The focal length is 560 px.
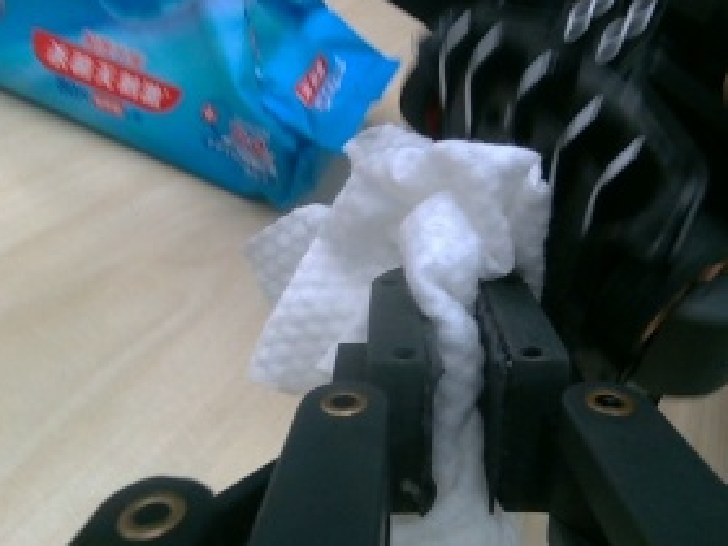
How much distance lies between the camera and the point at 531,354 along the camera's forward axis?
77 mm

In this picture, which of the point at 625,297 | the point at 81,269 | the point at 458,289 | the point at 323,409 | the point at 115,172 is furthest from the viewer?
the point at 115,172

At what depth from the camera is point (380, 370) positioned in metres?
0.08

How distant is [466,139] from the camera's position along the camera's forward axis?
0.13 m

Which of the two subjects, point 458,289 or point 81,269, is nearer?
point 458,289

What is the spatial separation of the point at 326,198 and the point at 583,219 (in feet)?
0.62

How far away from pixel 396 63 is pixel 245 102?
112 millimetres

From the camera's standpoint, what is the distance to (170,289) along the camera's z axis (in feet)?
0.71

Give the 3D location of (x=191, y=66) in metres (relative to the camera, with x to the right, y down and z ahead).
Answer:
(-0.070, -0.084, 0.231)

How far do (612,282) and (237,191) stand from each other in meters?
0.19

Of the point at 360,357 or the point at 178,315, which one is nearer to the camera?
the point at 360,357

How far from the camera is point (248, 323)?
219mm

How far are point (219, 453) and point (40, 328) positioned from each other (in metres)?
0.07

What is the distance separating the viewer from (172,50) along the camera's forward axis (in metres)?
0.23

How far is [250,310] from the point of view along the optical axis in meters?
0.22

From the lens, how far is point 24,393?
6.99 inches

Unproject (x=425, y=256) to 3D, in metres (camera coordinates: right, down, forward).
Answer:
(0.010, -0.003, 0.093)

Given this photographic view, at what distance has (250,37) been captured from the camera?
228 millimetres

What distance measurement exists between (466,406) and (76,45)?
225 mm

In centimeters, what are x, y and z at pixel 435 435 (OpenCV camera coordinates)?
(1.2, 2.7, 9.1)

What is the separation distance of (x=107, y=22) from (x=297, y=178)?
0.315 feet

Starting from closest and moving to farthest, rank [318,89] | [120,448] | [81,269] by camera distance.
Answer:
[120,448]
[81,269]
[318,89]

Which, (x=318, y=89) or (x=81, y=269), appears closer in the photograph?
(x=81, y=269)
